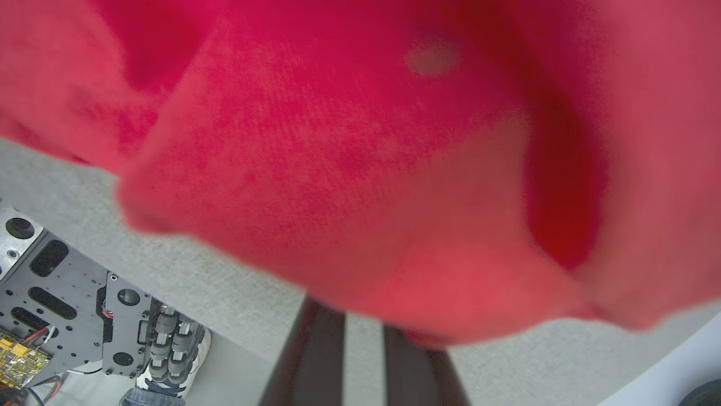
Tell me how far into the scene the spot at (367,326) sits, measured from the camera. Measure in centimeters. Round it. Reply in plain English. Answer: Close to 16 centimetres.
